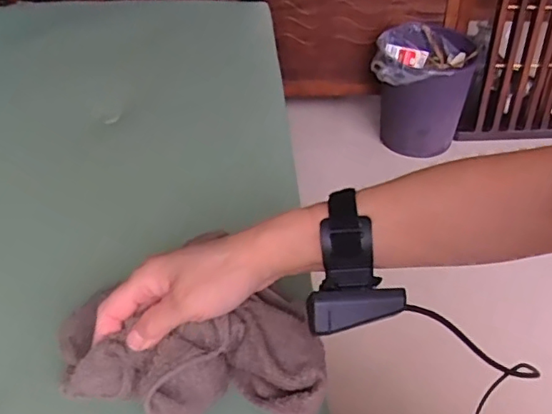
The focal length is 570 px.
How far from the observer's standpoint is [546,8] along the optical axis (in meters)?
1.341

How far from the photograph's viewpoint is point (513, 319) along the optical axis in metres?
0.941

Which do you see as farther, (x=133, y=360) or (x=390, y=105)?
(x=390, y=105)

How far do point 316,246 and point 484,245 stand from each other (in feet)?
0.383

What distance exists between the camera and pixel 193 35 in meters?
1.055

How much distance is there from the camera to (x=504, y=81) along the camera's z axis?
1.519m

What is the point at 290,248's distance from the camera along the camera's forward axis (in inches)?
15.48

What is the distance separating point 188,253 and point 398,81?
1.024 metres

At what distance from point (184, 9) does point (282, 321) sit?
0.831 m

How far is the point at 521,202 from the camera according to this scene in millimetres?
357

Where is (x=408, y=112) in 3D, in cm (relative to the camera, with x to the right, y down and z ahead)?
(33.0, -23.4, 137.5)

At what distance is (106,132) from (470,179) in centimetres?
55.7

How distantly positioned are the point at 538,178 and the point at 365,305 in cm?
14.7

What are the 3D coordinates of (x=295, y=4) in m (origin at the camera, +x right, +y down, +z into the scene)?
(0.054, -0.498, 1.413)

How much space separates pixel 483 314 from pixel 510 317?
0.047 metres

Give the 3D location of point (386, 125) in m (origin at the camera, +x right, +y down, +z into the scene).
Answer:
(0.286, -0.209, 1.432)

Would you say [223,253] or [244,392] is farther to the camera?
[244,392]

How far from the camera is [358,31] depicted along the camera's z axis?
4.766ft

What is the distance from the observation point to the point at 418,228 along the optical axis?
0.392 meters

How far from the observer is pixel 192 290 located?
0.388 m

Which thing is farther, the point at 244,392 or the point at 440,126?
the point at 440,126

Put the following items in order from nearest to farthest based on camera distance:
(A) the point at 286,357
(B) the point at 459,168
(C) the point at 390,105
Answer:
(B) the point at 459,168
(A) the point at 286,357
(C) the point at 390,105

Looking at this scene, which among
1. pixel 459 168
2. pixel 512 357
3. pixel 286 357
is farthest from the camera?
pixel 512 357
